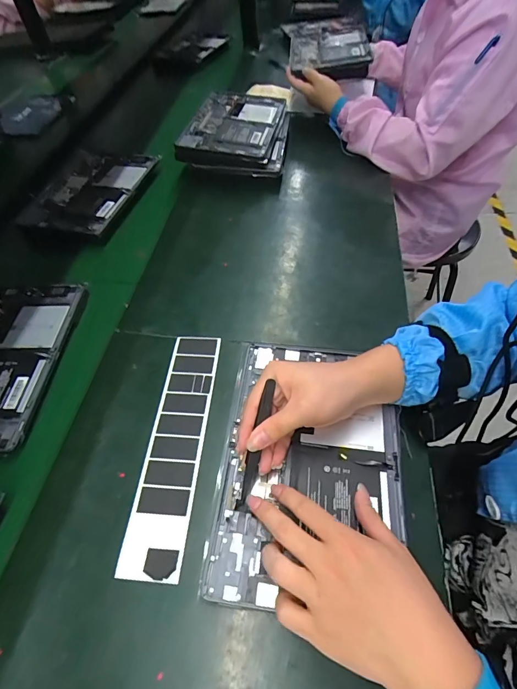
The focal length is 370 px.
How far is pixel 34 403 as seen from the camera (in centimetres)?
43.1

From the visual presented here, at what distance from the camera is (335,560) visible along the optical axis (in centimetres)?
26.2

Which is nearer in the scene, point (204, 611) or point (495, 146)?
point (204, 611)

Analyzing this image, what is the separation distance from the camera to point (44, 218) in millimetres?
609

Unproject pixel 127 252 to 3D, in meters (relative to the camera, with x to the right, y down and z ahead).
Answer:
(-0.209, -0.148, 0.587)

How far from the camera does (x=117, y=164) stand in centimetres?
70.3

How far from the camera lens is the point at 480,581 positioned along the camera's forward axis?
13.10 inches

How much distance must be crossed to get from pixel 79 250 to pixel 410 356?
51.2 centimetres

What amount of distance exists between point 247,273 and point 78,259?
265 millimetres

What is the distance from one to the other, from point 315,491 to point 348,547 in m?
0.08

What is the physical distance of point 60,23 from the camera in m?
1.30

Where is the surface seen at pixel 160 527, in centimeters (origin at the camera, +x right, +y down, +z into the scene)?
(-9.3, 17.4, 34.8)

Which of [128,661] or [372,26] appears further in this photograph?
[372,26]

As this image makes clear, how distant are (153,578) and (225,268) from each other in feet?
1.31

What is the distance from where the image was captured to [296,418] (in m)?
0.32

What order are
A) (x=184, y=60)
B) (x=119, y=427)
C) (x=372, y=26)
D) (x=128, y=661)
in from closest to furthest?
(x=128, y=661) < (x=119, y=427) < (x=184, y=60) < (x=372, y=26)

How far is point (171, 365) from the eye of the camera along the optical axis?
45.5 cm

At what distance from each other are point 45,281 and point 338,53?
2.388 ft

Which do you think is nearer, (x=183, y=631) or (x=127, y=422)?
(x=183, y=631)

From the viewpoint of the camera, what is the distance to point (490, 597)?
32.3 cm

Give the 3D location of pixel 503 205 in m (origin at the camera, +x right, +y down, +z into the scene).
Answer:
(1.158, -0.656, 1.731)

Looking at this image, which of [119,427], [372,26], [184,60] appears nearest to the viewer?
[119,427]

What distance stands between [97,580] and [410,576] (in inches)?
10.32
